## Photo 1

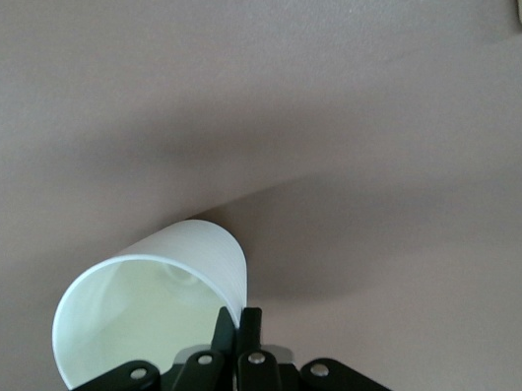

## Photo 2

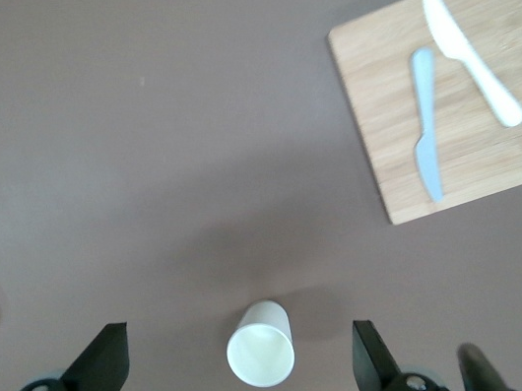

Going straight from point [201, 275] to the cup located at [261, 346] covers 0.119 m.
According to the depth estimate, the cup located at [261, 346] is 0.451 m from the camera.
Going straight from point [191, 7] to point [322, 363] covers 0.479 m.
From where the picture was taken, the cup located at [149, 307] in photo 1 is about 0.200 m away.
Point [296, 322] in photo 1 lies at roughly 0.230 m from the camera.
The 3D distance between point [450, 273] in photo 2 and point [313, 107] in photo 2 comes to 0.264 m.
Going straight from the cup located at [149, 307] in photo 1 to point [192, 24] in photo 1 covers 0.144 m.
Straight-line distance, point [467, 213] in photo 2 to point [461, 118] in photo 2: 0.114 m.
